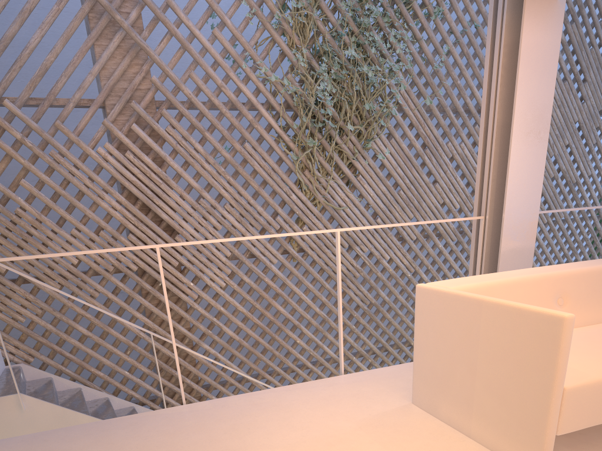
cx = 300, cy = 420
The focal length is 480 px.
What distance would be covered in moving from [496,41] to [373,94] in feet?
5.40

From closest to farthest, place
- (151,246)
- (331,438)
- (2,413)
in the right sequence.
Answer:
(331,438), (151,246), (2,413)

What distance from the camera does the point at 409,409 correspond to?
4.63ft

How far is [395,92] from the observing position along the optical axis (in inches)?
110

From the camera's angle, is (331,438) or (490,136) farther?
(490,136)

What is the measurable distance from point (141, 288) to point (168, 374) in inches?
20.7

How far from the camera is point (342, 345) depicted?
5.55ft

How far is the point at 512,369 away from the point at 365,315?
8.19ft

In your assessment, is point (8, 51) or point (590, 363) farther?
point (8, 51)

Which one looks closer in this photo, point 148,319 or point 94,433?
point 94,433

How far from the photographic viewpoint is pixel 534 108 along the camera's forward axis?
1521mm

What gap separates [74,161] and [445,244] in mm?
2492

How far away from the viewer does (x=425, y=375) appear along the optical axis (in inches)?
53.1

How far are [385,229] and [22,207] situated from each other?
6.95 ft

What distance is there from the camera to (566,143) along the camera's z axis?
3.69m

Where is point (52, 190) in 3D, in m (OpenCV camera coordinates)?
(-1.86, -1.72, 3.62)

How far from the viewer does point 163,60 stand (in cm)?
357

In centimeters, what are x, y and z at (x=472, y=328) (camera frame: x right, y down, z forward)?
(40, -21, 113)

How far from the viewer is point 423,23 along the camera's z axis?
2.87 metres

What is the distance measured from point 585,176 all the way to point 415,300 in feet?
11.9

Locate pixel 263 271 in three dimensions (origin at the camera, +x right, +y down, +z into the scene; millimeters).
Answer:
(-232, -924, 3000)

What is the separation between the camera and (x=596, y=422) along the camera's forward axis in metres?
1.02

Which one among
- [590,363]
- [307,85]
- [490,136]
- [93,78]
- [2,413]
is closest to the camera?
[590,363]
